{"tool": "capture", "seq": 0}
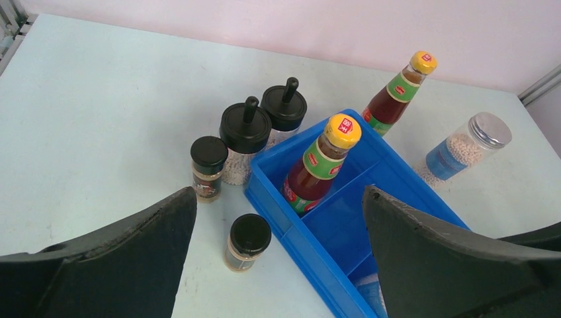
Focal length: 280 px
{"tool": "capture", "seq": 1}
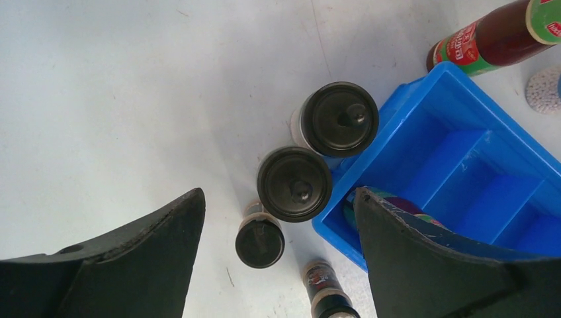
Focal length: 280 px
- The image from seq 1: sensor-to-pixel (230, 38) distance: 12.8 inches
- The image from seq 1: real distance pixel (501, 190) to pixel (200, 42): 15.2 inches
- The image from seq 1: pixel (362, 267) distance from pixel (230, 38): 11.1 inches
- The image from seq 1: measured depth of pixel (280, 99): 13.1 inches
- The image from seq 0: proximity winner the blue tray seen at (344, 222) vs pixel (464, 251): pixel (464, 251)
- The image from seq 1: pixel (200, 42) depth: 12.7 inches
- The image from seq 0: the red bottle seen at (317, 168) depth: 11.5 inches
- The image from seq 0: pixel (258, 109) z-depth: 14.0 inches
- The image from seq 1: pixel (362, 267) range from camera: 10.4 inches
